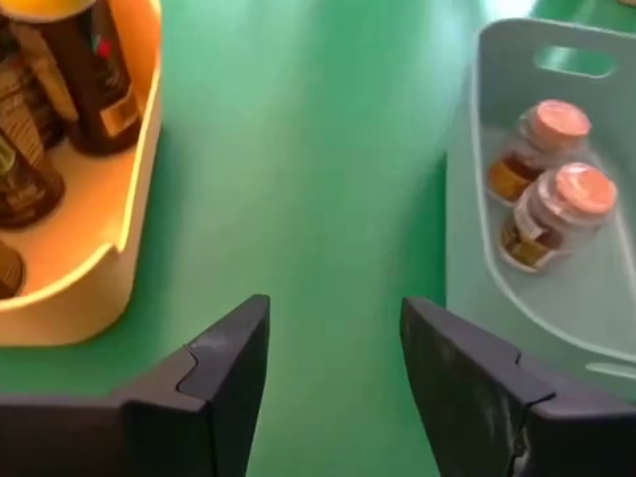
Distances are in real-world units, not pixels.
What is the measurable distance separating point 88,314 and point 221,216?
0.103 meters

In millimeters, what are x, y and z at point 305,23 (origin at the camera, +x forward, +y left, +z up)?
(370, 11, 186)

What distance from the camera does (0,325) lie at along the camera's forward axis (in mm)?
148

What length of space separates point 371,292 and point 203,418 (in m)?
0.188

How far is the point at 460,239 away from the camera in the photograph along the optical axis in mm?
216

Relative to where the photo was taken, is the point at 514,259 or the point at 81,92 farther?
the point at 514,259

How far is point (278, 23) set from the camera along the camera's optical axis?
1.200 ft

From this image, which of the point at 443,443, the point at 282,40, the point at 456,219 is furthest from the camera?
the point at 282,40

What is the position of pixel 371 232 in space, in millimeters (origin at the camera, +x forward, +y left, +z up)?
(264, -32, 4)

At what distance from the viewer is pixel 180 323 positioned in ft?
0.710

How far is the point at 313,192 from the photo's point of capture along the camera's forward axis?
27.4 cm

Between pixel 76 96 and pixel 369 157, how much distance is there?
0.599 ft

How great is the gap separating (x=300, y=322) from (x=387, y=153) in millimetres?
140

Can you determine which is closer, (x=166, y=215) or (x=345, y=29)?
(x=166, y=215)

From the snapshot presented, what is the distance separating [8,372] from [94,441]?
8.15 inches

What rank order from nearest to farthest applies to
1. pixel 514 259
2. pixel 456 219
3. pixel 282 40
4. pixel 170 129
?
pixel 456 219
pixel 514 259
pixel 170 129
pixel 282 40

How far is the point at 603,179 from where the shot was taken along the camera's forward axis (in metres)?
0.224

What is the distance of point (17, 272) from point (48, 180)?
53 mm

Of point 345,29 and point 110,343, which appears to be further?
point 345,29

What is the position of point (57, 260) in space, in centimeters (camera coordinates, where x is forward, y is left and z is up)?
(22.0, 14.1, -1.2)

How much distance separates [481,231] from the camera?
0.583 feet

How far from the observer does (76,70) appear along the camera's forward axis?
212 millimetres

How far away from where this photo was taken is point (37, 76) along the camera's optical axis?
21.7 centimetres
